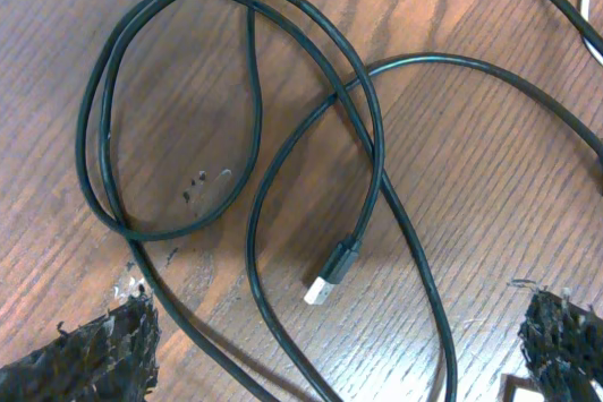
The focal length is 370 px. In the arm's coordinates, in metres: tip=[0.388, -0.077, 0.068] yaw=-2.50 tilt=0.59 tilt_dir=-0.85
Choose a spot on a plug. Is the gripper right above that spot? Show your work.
Plug: at (345, 254)
Spot straight below the gripper: (342, 298)
Offset right in the picture ~ 0.001 m
Offset up in the picture ~ 0.020 m
Picture right, in the arm's axes = (cos(yaw), sin(yaw)) = (cos(-2.50), sin(-2.50)) = (-0.801, -0.598)
Picture up, in the arm's axes = (-sin(yaw), cos(yaw)) = (0.598, -0.801)
Move = offset right * picture right + offset up * picture up = 0.001 * (-0.801, -0.598) + 0.020 * (0.598, -0.801) = (0.011, -0.017) m
Goal = tip + move = (0.388, -0.077) + (0.011, -0.017) = (0.399, -0.094) m
Distance to move = sqrt(0.011**2 + (-0.017)**2) = 0.02025 m
Lined up (within 0.02 m)? 0.02025 >= 0.02, so no
